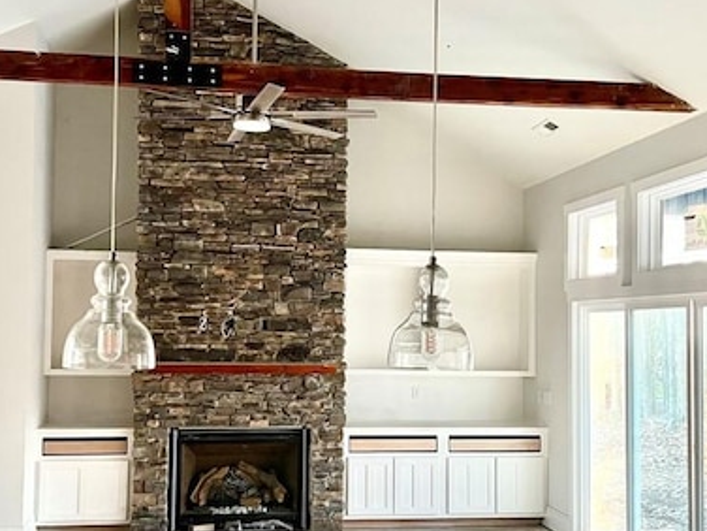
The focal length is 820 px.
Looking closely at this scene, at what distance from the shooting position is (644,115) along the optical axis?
5.59m

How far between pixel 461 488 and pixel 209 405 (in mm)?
2293

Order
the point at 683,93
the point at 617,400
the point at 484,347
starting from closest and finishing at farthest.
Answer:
the point at 683,93
the point at 617,400
the point at 484,347

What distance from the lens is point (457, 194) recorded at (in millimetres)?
7756

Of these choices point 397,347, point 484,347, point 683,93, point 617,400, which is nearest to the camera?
point 397,347

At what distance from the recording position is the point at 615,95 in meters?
5.21

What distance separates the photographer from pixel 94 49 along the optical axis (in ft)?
23.9

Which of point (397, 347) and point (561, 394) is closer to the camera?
point (397, 347)

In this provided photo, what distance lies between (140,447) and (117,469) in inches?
11.1

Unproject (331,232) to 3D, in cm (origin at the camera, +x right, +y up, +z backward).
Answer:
(-19, 28, -704)

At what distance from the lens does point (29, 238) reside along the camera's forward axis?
6212 mm

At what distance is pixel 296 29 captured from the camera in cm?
699

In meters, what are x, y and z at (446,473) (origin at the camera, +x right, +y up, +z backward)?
(0.81, -1.80, -7.04)

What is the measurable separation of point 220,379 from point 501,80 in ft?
10.9

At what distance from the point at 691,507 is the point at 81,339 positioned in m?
4.28

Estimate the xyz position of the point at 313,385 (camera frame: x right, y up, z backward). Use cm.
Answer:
(-35, -102, -690)

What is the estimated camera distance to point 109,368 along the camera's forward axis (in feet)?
6.87

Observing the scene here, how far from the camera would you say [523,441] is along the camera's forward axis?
7175mm

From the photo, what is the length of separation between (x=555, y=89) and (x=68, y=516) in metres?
4.96

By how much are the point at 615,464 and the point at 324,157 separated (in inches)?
135

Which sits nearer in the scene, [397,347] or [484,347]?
[397,347]

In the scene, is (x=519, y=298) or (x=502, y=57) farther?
(x=519, y=298)

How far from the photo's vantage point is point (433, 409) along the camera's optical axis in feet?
24.8
